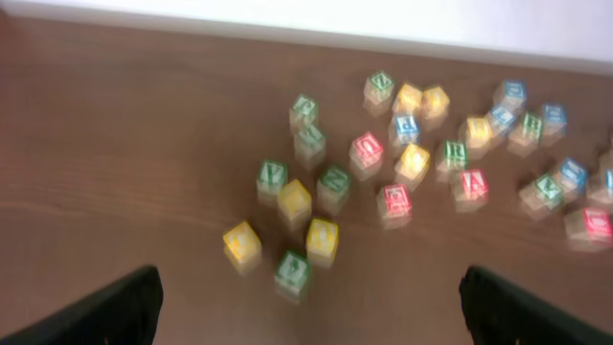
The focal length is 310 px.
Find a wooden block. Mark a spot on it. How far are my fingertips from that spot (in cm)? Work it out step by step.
Where the fingertips would meet: at (305, 283), depth ~ 9.5 cm
Wooden block: at (305, 106), depth ~ 41.4 cm
Forward = object depth - fingertip depth = 41.4 - 9.5 = 31.9 cm
Right of the fingertips ~ -0.4 cm
Down from the fingertips ~ -12.1 cm
Total distance = sqrt(forward**2 + right**2 + down**2) = sqrt(31.9**2 + (-0.4)**2 + (-12.1)**2) = 34.1 cm
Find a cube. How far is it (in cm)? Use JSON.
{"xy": [586, 221], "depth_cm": 36.8}
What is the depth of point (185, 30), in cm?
50.8
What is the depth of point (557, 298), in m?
0.355
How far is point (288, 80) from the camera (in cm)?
47.2
